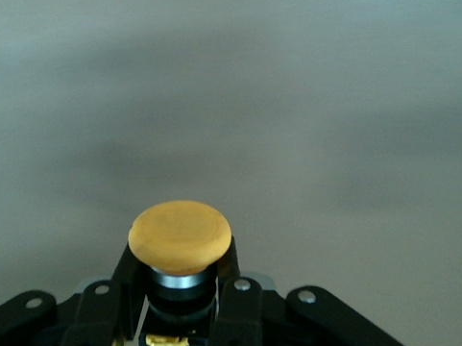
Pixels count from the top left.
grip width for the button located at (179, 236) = 0.038 m
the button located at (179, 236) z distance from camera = 0.137 m
